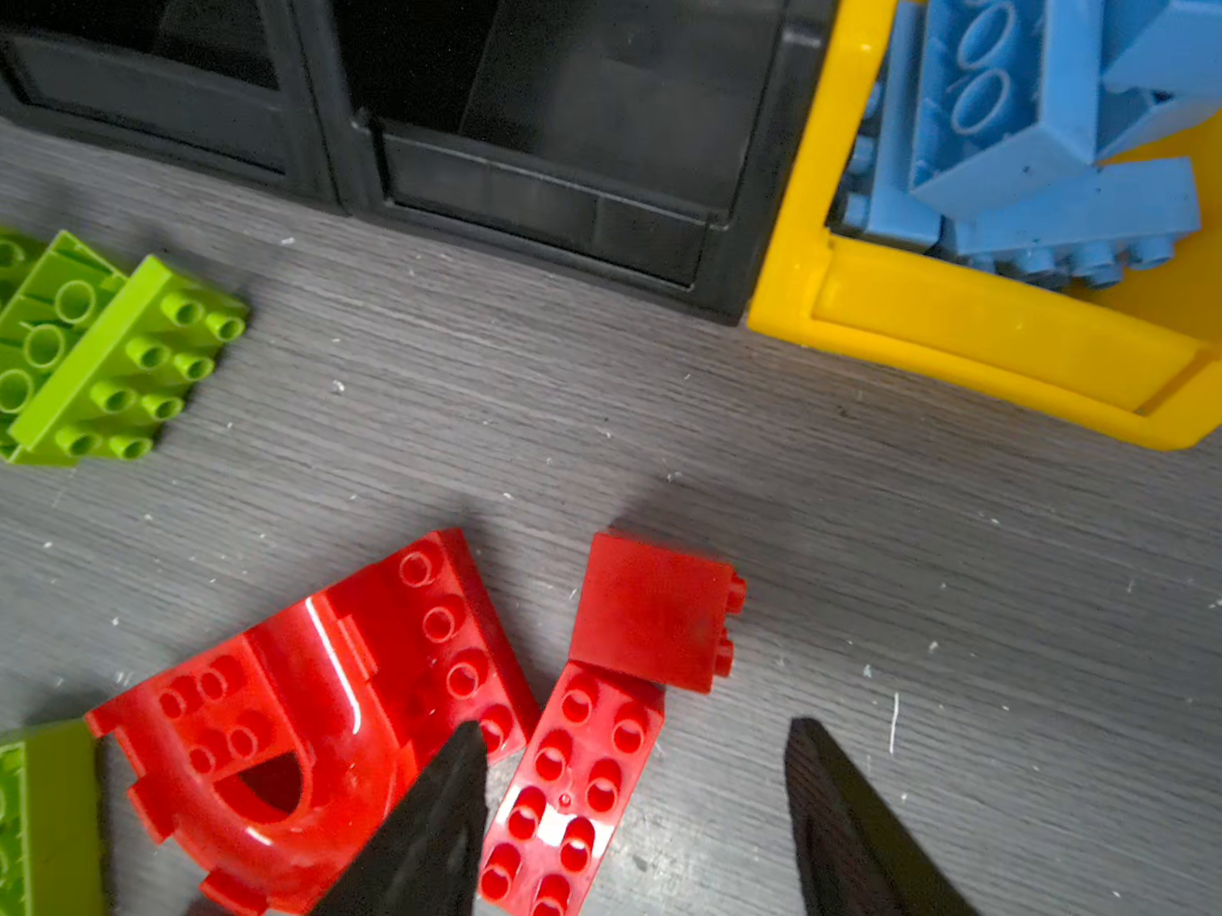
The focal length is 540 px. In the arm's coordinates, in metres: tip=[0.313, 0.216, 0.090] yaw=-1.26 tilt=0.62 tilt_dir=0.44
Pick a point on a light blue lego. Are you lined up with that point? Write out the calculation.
Light blue lego: pixel (1005, 135)
Going straight down, the gripper lands at: (669, 672)
Error right in the image ≈ 0.076 m
Error up in the image ≈ 0.116 m
Image right, in the arm's axes = (cos(yaw), sin(yaw)) = (cos(-1.26), sin(-1.26)) = (0.306, -0.952)
Image up, in the arm's axes = (-sin(yaw), cos(yaw)) = (0.952, 0.306)
Move = error right * image right + error up * image up = 0.076 * (0.306, -0.952) + 0.116 * (0.952, 0.306) = (0.134, -0.037) m
Target = tip + move = (0.313, 0.216) + (0.134, -0.037) = (0.447, 0.179) m
Length of the move = sqrt(0.134^2 + (-0.037)^2) = 0.139 m
Lined up (within 0.02 m)? 0.139 >= 0.02, so no
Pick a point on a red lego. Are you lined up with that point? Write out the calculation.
Red lego: pixel (602, 722)
Going straight down, the gripper lands at: (669, 672)
Error right in the image ≈ -0.020 m
Error up in the image ≈ -0.017 m
Image right, in the arm's axes = (cos(yaw), sin(yaw)) = (cos(-1.26), sin(-1.26)) = (0.306, -0.952)
Image up, in the arm's axes = (-sin(yaw), cos(yaw)) = (0.952, 0.306)
Move = error right * image right + error up * image up = -0.020 * (0.306, -0.952) + (-0.017) * (0.952, 0.306) = (-0.022, 0.014) m
Target = tip + move = (0.313, 0.216) + (-0.022, 0.014) = (0.291, 0.230) m
Length of the move = sqrt((-0.022)^2 + 0.014^2) = 0.026 m
Lined up (within 0.02 m)? 0.026 >= 0.02, so no
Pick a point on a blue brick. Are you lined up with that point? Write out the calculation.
Blue brick: pixel (1128, 208)
Going straight down, the gripper lands at: (669, 672)
Error right in the image ≈ 0.120 m
Error up in the image ≈ 0.113 m
Image right, in the arm's axes = (cos(yaw), sin(yaw)) = (cos(-1.26), sin(-1.26)) = (0.306, -0.952)
Image up, in the arm's axes = (-sin(yaw), cos(yaw)) = (0.952, 0.306)
Move = error right * image right + error up * image up = 0.120 * (0.306, -0.952) + 0.113 * (0.952, 0.306) = (0.144, -0.080) m
Target = tip + move = (0.313, 0.216) + (0.144, -0.080) = (0.457, 0.136) m
Length of the move = sqrt(0.144^2 + (-0.080)^2) = 0.165 m
Lined up (within 0.02 m)? 0.165 >= 0.02, so no
